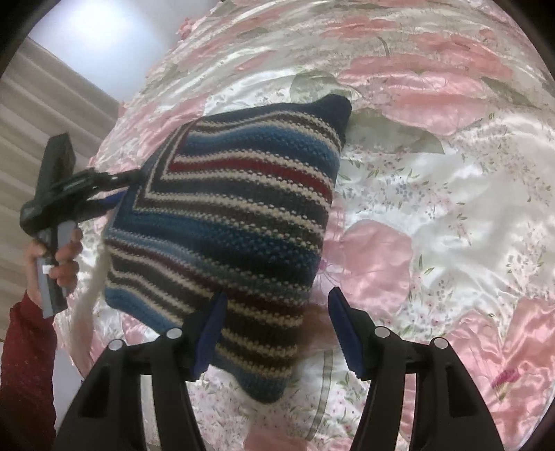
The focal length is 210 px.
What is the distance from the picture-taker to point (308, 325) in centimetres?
16.6

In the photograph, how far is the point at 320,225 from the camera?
0.504 ft

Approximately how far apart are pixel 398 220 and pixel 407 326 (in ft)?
0.30

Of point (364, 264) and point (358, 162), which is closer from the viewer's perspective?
point (364, 264)

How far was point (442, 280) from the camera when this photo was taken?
5.23 inches

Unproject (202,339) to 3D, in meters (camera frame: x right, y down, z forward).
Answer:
(-0.031, 0.043, 0.078)

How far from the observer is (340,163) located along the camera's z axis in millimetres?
205

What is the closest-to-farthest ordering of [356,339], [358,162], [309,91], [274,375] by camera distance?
[356,339]
[274,375]
[358,162]
[309,91]

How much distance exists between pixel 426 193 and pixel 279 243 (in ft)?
0.47

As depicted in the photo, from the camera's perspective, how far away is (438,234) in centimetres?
14.5

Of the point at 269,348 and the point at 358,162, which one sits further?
the point at 358,162

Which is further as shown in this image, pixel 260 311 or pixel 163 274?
pixel 163 274

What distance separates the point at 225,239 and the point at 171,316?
0.307 feet

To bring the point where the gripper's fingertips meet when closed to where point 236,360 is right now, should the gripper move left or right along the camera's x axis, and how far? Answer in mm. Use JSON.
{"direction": "left", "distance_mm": 32}

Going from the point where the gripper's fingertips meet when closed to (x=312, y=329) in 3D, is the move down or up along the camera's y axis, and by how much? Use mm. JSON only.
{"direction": "down", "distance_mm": 42}

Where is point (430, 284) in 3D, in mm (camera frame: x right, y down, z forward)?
(125, 40, 137)

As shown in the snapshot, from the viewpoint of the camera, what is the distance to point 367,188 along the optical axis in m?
0.19

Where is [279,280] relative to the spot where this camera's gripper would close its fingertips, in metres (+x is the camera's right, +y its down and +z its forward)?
(0.000, -0.007, 0.012)

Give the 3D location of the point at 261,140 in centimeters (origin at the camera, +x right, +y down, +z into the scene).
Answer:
(-1.3, -7.9, 16.5)

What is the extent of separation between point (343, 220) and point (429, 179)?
97 mm

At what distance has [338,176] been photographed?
203 mm

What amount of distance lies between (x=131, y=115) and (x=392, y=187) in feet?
2.50

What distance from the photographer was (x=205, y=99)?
1.062ft

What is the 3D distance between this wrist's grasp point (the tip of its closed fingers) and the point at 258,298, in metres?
0.02

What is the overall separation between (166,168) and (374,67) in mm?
313

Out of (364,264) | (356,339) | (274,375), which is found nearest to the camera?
(356,339)

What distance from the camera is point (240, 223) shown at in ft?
0.49
